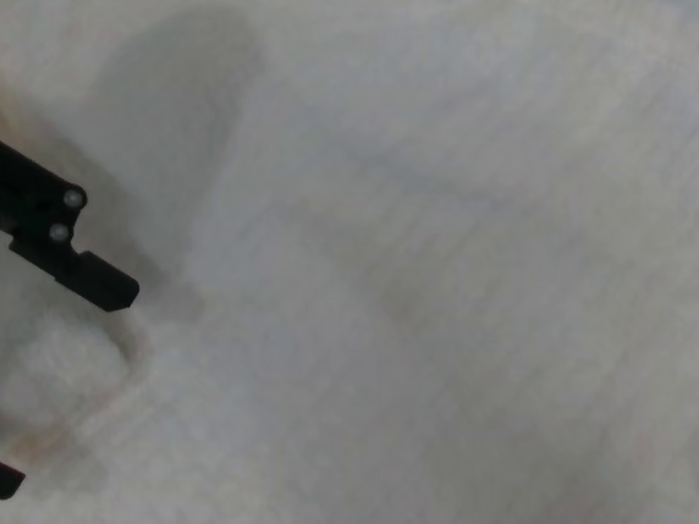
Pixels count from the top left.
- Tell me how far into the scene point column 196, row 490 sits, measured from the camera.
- 0.208 metres
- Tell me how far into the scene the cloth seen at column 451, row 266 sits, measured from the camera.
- 0.226 metres
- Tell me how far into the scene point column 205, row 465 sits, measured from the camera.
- 0.210 metres
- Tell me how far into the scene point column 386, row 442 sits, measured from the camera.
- 0.207 metres
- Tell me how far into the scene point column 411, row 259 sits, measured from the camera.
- 0.229 metres
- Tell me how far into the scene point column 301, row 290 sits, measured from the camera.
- 0.229 metres
